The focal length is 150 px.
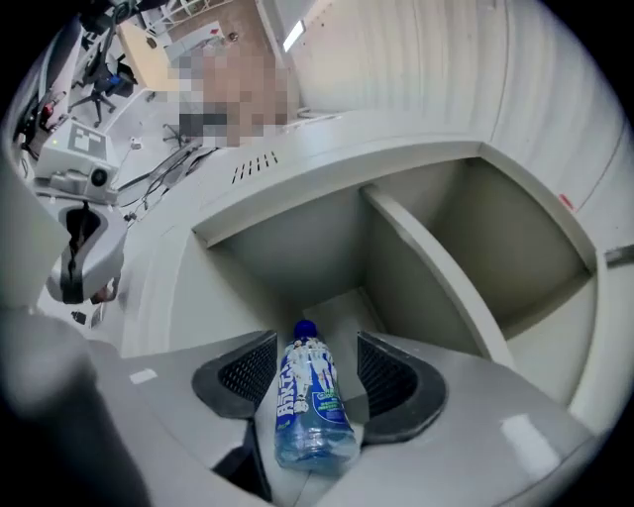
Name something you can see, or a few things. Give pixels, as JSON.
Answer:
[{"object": "bottle", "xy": [311, 406]}]

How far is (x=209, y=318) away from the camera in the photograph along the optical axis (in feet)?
0.34

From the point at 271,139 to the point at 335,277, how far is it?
330 millimetres

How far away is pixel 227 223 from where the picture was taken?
12.9 cm

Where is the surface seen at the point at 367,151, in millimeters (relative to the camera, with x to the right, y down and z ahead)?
(49, -102, 123)

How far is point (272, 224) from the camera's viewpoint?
0.18m

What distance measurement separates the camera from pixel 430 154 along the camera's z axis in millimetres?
133

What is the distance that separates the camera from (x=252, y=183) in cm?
13.2

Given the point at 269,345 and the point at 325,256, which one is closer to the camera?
the point at 269,345

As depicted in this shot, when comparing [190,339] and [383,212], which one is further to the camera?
[383,212]

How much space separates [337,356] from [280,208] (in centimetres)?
42.4

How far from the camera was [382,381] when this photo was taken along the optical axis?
0.07 meters

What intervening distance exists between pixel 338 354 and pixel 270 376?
1.172 feet

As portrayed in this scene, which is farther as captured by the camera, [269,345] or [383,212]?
[383,212]

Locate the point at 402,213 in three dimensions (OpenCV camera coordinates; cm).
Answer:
(9.0, -4.5, 14.2)

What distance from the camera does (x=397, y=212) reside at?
0.14 meters

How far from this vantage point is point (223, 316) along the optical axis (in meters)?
0.12

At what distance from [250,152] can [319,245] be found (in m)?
0.21
